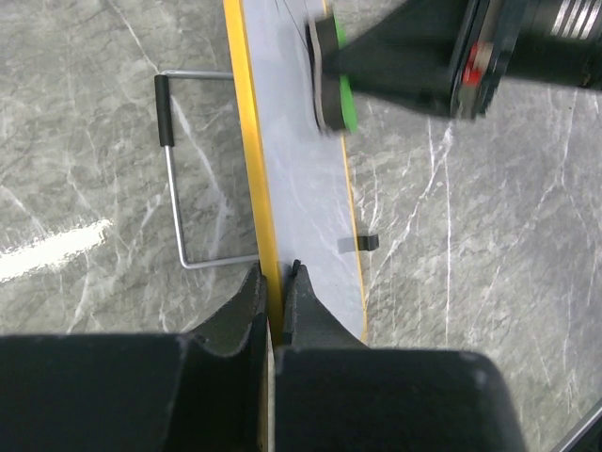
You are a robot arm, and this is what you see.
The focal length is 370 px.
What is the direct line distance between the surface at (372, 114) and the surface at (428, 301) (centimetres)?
20.3 centimeters
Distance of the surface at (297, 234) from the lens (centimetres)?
16.4 centimeters
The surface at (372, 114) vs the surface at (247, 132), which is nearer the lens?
the surface at (247, 132)
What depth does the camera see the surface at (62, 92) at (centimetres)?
25.3 centimeters
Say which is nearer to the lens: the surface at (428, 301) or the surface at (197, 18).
the surface at (197, 18)
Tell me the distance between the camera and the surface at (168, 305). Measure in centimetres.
28.1 centimeters
